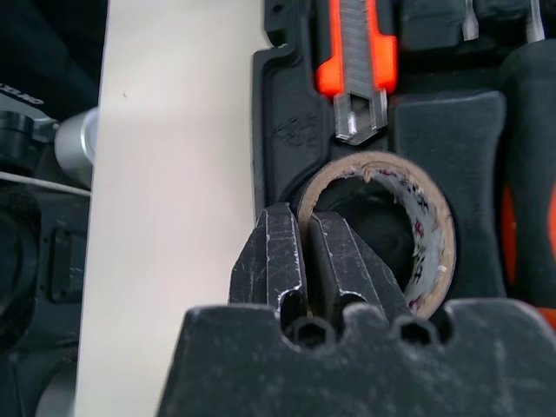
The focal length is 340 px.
the grey roll at 382,231 camera distance = 4 inches
the surface at 93,350 range from camera = 6 inches
camera range to the surface at 278,59 = 5 inches
camera-to-surface at 286,168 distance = 5 inches
sensor-to-surface at 460,44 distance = 5 inches
farthest of the surface at 184,29 and the surface at 255,228 = The surface at 184,29
